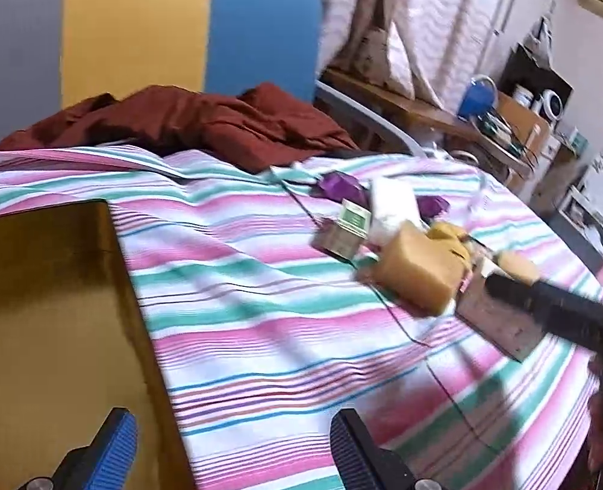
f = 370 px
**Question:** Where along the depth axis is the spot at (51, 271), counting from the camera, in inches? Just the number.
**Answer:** 9.4

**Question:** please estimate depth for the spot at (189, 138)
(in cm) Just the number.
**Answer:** 43.4

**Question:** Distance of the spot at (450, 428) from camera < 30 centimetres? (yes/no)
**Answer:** yes

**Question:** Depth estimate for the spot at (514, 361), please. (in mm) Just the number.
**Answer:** 324

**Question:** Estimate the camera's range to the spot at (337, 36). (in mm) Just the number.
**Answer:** 1225

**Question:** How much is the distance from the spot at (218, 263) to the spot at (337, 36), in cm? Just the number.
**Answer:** 125.2

